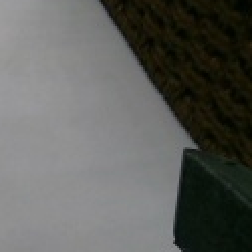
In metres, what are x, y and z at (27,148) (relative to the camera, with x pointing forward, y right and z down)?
(0.194, -0.044, 0.010)

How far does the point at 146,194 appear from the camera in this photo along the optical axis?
0.199 meters

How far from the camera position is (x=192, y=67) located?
0.224 metres

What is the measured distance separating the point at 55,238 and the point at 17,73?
95 mm

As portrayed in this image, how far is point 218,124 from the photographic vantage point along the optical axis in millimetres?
214

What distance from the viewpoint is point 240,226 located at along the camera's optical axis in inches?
3.39

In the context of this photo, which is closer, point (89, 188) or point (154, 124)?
point (89, 188)

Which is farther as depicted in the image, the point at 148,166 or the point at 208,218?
the point at 148,166

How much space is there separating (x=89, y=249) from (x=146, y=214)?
0.031m

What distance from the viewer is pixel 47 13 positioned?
0.268 metres

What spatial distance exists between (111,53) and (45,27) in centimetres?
4.2

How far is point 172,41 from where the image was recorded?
233 millimetres

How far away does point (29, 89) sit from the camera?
21.9 centimetres

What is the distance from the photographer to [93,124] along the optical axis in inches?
8.57

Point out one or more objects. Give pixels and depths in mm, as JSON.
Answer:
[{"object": "basket wall", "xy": [244, 75], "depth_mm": 200}]

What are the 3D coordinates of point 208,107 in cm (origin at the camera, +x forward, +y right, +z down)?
(21.7, 3.5, -0.8)

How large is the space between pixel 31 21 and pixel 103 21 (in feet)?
0.150

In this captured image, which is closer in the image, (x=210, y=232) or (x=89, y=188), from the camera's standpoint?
(x=210, y=232)
